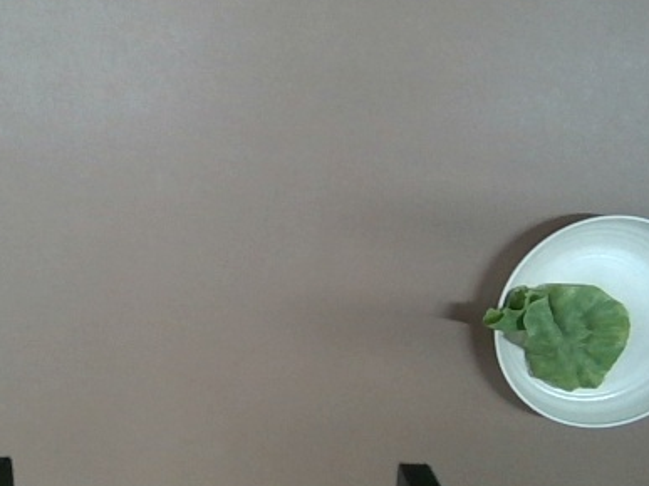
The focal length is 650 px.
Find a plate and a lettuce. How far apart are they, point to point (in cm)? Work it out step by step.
Plate: at (628, 255), depth ~ 58.0 cm
Lettuce: at (571, 327), depth ~ 58.1 cm
Offset across the image ~ 8.3 cm
Depth offset = 58.1 - 58.0 = 0.1 cm
Straight-line distance = sqrt(offset across the image**2 + depth offset**2) = sqrt(8.3**2 + 0.1**2) = 8.3 cm
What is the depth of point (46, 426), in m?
0.629
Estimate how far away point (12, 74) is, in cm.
56.5
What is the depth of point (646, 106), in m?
0.560
